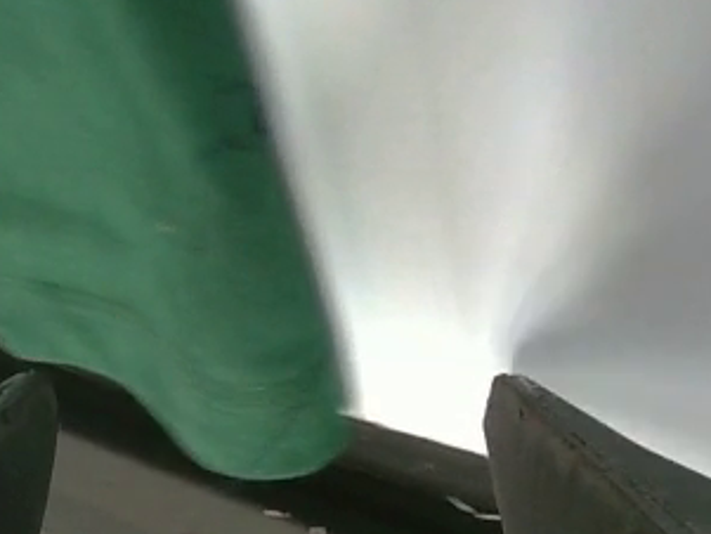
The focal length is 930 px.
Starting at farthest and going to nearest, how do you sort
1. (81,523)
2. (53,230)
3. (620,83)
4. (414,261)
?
(81,523)
(53,230)
(414,261)
(620,83)

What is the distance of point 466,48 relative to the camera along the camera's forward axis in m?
0.129

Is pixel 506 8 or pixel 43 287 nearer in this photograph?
pixel 506 8

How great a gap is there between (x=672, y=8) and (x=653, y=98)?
1.2cm

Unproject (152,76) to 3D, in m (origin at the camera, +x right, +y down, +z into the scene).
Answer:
(-0.033, -0.031, 0.149)

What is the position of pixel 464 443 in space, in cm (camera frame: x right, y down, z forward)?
(2.0, 3.3, 17.7)

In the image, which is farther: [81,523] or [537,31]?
[81,523]

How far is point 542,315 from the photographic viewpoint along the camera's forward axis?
149 mm

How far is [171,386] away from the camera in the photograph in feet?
0.629

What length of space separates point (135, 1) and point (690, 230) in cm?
8.8

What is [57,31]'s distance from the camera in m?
0.163

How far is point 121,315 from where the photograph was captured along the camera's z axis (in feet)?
0.659

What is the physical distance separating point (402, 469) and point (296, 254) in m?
0.067

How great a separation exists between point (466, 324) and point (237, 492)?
0.104 metres

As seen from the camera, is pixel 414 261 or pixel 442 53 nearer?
pixel 442 53

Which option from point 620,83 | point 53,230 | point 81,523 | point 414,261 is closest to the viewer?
point 620,83

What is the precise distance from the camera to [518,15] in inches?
4.79

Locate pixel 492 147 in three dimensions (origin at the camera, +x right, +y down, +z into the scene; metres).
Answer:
(0.019, -0.017, 0.136)

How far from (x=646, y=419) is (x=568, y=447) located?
4.1 centimetres

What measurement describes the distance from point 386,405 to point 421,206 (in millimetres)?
50

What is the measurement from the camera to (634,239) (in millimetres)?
132

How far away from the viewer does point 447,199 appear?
14.6cm

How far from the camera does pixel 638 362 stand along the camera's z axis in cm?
14.4
